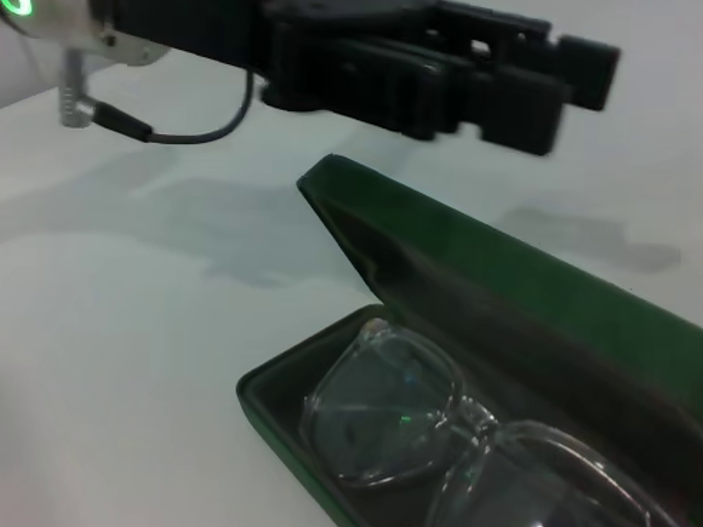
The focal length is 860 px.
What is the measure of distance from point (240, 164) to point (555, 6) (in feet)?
0.798

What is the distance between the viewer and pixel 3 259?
478mm

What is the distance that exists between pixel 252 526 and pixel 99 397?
4.21 inches

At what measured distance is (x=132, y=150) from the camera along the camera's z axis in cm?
57.1

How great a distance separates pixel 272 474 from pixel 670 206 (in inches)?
8.13

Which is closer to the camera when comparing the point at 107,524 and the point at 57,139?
the point at 107,524

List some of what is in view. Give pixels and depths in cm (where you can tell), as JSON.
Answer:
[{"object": "lid", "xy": [539, 312]}, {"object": "glasses", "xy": [482, 489]}, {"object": "case", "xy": [307, 414], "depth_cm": 28.8}]

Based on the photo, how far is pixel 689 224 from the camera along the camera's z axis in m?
0.362

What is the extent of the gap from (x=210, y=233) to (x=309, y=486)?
0.674ft

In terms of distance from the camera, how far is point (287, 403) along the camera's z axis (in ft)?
0.970

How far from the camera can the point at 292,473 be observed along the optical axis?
28.6 centimetres

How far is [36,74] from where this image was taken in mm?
690

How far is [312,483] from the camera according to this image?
0.883 ft

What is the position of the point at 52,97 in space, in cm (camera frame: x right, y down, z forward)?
(-24.1, -13.3, 69.2)

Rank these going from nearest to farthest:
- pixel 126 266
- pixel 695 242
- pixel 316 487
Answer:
pixel 316 487 → pixel 695 242 → pixel 126 266

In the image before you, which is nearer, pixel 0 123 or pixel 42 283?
pixel 42 283

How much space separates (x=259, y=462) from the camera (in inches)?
11.68

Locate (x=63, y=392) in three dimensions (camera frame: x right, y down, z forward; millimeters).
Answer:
(-119, 53, 356)
